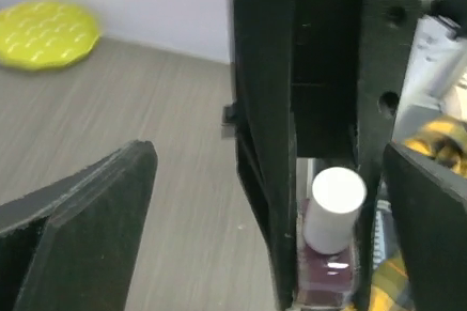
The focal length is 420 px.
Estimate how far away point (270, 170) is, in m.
0.16
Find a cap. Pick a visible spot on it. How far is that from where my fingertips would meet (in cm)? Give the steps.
Where the fingertips would meet: pixel (268, 149), depth ≈ 14.9 cm
Cap: pixel (338, 207), depth ≈ 12.6 cm
Forward = object depth - fingertip depth = 12.6 - 14.9 = -2.3 cm
Right of the fingertips ≈ 2.1 cm
Down from the fingertips ≈ 1.5 cm
Total distance = √(forward² + right² + down²) = √((-2.3)² + 2.1² + 1.5²) = 3.5 cm
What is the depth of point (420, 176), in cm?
11.2
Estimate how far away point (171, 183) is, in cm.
64.8
